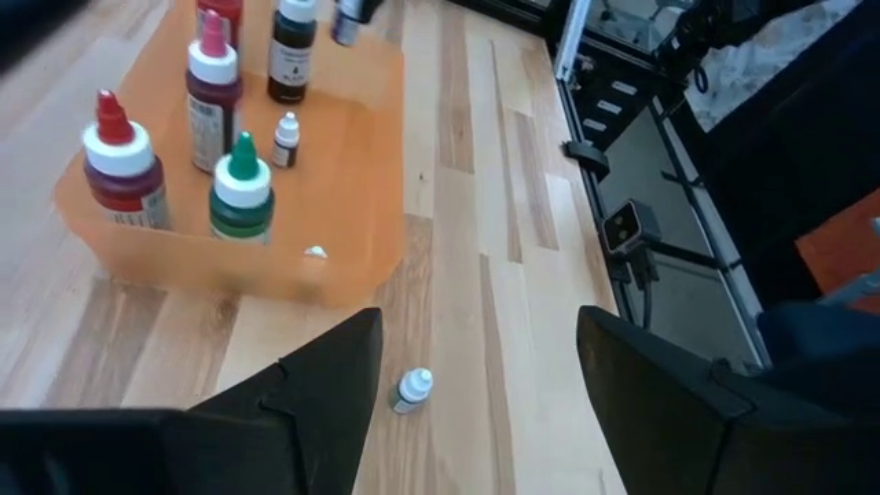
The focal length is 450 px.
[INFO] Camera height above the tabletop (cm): 28.6
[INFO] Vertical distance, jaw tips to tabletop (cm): 19.7
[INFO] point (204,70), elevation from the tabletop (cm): 9.0
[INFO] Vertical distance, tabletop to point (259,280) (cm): 2.5
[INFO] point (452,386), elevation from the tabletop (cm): 0.0
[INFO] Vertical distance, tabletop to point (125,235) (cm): 5.6
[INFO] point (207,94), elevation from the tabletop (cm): 7.6
